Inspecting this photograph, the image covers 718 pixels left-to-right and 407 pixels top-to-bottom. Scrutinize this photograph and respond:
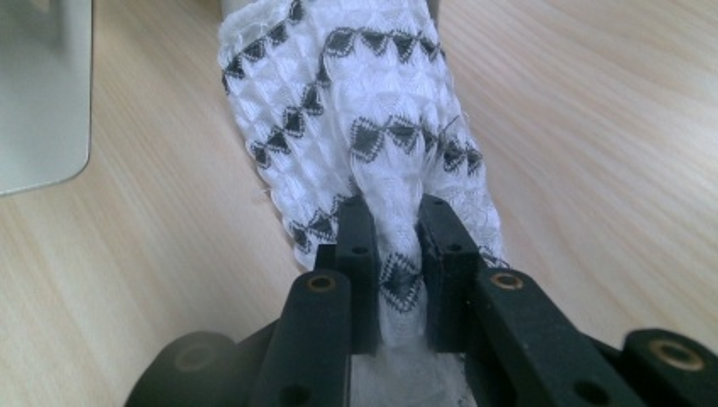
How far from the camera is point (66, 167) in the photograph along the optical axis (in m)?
0.15

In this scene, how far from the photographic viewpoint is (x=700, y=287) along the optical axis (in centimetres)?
13.0

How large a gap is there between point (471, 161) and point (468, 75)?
0.238 ft

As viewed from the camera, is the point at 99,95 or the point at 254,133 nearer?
the point at 254,133

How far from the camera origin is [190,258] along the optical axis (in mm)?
133

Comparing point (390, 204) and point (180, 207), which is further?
point (180, 207)

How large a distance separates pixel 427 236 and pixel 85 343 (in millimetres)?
119

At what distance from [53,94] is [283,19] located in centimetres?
11.6

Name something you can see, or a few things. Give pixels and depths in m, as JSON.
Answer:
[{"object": "cloth", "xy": [364, 128], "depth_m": 0.096}]

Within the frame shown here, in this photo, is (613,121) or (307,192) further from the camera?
(613,121)

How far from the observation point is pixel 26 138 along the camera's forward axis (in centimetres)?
15.3

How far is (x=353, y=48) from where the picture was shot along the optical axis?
0.11 meters

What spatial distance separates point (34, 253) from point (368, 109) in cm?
13.4

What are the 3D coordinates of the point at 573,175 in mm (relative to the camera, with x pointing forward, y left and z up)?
(148, -87, 11)

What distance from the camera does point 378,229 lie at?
91mm

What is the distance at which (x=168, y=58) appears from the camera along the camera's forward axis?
0.17 m

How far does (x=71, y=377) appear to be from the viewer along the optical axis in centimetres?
11.7

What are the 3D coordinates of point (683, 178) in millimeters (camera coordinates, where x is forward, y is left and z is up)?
(147, -131, 10)
